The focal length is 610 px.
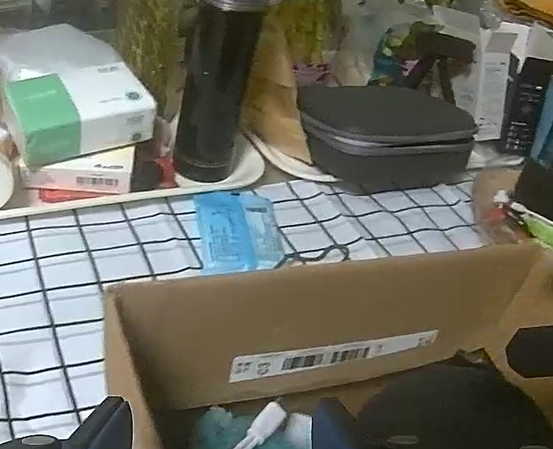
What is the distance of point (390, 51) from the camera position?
0.821m

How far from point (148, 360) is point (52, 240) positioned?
0.282 m

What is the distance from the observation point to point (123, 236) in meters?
0.534

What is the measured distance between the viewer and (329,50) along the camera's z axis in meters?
0.802

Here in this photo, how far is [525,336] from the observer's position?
204mm

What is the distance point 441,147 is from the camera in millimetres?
668

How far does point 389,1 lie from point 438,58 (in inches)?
5.23

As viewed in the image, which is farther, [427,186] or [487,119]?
[487,119]

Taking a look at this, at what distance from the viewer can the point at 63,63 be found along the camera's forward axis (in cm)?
60.3

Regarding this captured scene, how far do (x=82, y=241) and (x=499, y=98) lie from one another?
60.4cm

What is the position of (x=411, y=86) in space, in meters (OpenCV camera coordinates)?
(0.197, -0.201, 0.842)

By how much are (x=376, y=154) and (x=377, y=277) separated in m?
0.350

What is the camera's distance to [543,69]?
76.3 centimetres

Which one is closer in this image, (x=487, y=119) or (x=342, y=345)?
(x=342, y=345)

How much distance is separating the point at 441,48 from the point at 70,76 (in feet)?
1.633

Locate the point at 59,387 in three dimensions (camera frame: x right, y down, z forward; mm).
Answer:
(-150, 113, 387)

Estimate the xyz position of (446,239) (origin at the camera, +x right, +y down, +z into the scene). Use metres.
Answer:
(0.187, 0.014, 0.644)

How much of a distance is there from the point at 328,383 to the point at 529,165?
0.523 m

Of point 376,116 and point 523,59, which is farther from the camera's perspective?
point 523,59

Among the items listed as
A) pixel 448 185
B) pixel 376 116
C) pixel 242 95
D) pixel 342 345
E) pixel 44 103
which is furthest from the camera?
pixel 448 185

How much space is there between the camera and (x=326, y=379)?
326mm

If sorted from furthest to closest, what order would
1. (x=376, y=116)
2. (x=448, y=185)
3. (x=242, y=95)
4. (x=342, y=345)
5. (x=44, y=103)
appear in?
(x=448, y=185), (x=376, y=116), (x=242, y=95), (x=44, y=103), (x=342, y=345)

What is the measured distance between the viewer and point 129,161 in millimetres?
574
